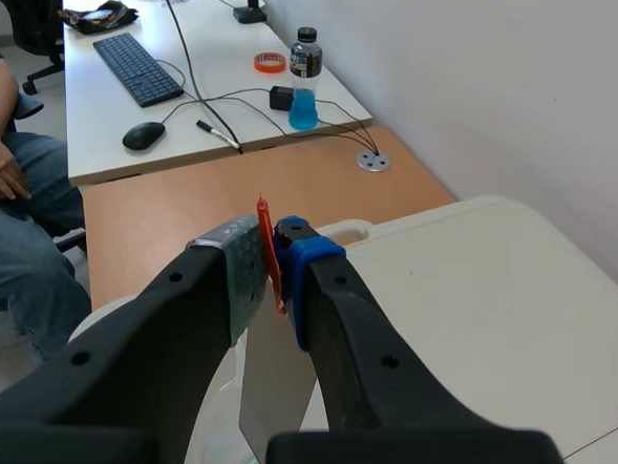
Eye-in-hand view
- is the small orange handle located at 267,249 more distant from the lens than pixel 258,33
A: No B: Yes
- A: No
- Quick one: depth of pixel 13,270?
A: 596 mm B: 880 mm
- B: 880 mm
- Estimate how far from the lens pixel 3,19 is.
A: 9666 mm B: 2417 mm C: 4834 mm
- B: 2417 mm
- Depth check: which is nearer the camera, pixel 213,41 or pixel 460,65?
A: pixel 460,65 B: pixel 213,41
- A: pixel 460,65
